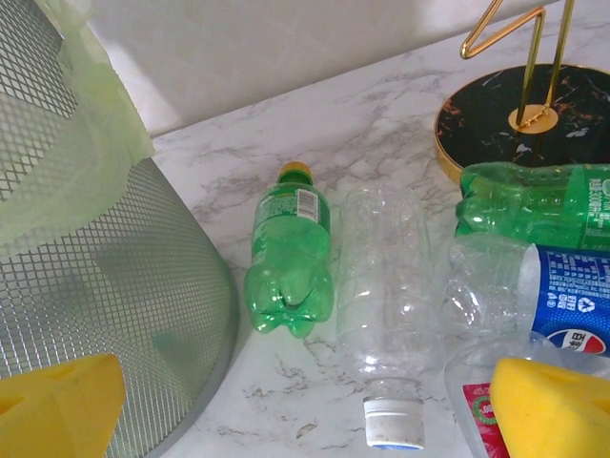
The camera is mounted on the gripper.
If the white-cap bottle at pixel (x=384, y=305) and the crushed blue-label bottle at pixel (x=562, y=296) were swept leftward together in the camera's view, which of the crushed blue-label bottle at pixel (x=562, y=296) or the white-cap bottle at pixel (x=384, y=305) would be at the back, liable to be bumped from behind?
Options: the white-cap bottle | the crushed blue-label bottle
the crushed blue-label bottle
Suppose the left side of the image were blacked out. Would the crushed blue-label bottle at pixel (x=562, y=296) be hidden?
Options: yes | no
no
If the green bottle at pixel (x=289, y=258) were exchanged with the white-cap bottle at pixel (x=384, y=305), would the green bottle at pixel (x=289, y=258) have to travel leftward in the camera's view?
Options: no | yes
no
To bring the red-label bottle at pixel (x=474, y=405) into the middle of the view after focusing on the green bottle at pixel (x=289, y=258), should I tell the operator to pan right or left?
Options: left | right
right
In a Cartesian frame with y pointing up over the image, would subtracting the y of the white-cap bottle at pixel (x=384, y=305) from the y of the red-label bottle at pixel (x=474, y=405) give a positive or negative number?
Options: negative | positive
negative
